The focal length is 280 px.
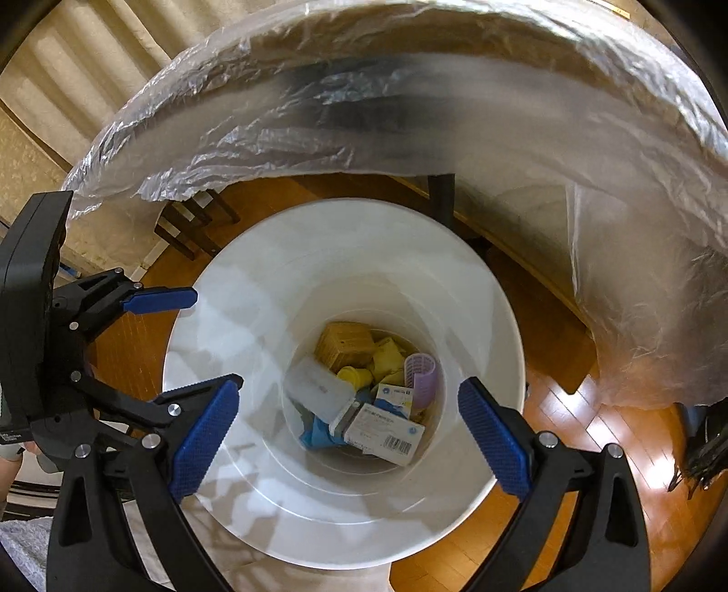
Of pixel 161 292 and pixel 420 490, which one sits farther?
pixel 420 490

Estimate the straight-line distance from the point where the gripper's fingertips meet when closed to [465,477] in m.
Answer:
0.104

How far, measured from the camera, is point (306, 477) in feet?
0.797

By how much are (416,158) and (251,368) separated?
0.278m

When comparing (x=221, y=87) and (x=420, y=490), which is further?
(x=420, y=490)

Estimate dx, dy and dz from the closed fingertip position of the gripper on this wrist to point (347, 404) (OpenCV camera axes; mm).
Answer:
(-5, 72, 173)

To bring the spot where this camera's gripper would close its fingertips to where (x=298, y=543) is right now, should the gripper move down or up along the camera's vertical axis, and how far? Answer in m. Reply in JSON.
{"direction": "down", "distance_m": 0.127}

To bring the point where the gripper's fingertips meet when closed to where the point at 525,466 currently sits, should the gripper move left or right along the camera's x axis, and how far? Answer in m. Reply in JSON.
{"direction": "right", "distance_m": 0.048}

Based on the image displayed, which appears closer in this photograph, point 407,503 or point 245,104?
point 245,104

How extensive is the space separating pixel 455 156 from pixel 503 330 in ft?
0.398

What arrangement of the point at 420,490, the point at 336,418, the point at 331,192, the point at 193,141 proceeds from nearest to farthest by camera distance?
the point at 193,141 < the point at 420,490 < the point at 336,418 < the point at 331,192

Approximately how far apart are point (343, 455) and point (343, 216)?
0.262 metres

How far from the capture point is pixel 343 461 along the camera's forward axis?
0.290 meters

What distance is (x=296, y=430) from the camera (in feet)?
1.030

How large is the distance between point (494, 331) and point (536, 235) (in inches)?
17.64

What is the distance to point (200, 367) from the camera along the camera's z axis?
8.95 inches

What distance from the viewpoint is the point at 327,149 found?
7.2 centimetres

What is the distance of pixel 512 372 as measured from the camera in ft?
0.457

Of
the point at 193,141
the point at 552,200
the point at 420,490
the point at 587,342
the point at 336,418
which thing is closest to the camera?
the point at 193,141

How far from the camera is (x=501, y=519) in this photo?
0.555 m

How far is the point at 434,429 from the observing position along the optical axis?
26.4 centimetres

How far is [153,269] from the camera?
1309 mm

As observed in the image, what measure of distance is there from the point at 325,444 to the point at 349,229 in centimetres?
24.3

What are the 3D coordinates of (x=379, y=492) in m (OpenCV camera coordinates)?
(0.026, 0.172, 0.218)

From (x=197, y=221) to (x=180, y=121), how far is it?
4.825 feet

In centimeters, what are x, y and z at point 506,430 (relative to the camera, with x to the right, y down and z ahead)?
(4.8, 3.9, 7.2)

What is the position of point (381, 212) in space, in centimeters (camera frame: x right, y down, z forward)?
(2.1, -6.6, 18.7)
